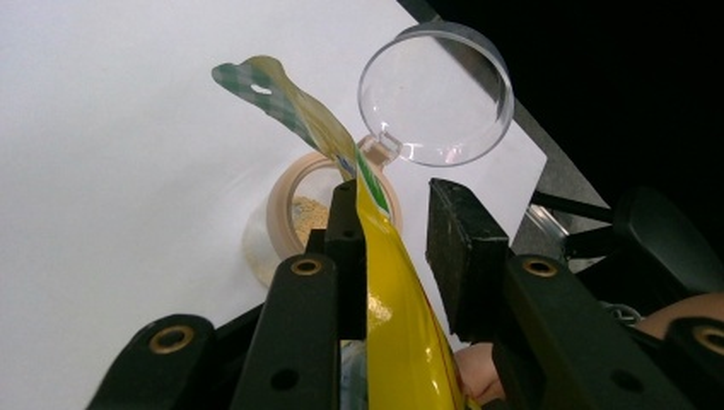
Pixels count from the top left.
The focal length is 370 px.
Estimate how far the spot at pixel 227,340 lies from the peach-rimmed jar seen at 286,212 in the physical scene. Use m. 0.132
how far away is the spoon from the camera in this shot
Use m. not in this picture
